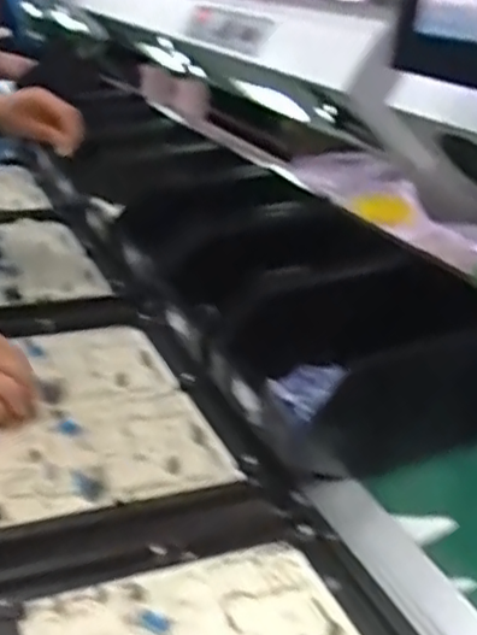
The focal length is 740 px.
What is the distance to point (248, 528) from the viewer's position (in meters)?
0.562

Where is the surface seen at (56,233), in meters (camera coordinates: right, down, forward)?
(-0.281, -0.129, 1.127)

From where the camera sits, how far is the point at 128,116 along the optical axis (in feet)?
4.452

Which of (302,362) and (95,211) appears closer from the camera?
(302,362)

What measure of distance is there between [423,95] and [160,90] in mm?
1457

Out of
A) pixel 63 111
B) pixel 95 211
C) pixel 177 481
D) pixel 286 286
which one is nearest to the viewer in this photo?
pixel 177 481

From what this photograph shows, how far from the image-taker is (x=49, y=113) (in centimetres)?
93.7

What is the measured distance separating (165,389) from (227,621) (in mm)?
297

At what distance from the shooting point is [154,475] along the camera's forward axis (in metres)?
0.614

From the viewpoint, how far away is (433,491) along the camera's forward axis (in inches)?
24.74

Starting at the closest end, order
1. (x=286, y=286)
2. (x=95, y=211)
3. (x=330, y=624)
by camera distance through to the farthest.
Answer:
(x=330, y=624) → (x=286, y=286) → (x=95, y=211)

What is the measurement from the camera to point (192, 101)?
6.766 feet

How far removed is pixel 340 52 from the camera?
99.0cm

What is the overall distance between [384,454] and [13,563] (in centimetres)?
30.3

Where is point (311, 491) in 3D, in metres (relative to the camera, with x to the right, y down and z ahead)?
(0.060, 0.143, 0.616)

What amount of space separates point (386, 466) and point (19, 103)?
0.612 metres

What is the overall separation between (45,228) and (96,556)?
0.741m

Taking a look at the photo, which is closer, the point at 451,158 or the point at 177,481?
the point at 177,481

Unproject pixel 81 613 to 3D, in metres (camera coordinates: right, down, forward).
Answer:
(-0.102, 0.193, 0.475)

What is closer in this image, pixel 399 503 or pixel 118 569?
pixel 118 569

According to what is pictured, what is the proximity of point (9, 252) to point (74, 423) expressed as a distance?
492 mm

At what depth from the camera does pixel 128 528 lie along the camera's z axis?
0.541 meters

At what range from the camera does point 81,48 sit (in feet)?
7.567
